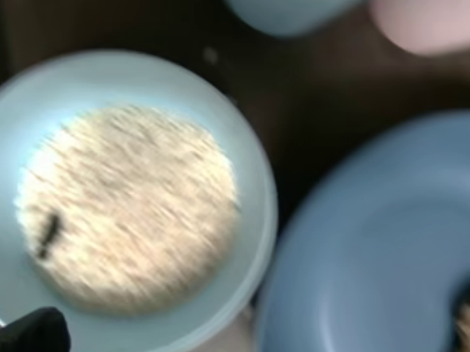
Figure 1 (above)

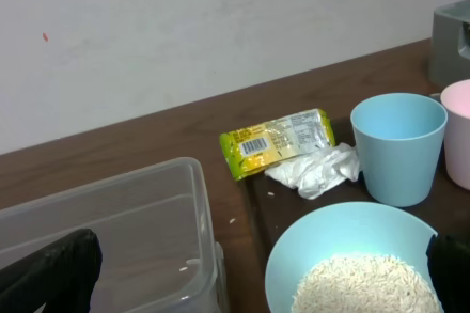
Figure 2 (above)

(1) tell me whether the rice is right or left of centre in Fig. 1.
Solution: left
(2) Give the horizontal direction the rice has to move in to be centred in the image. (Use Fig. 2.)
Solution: left
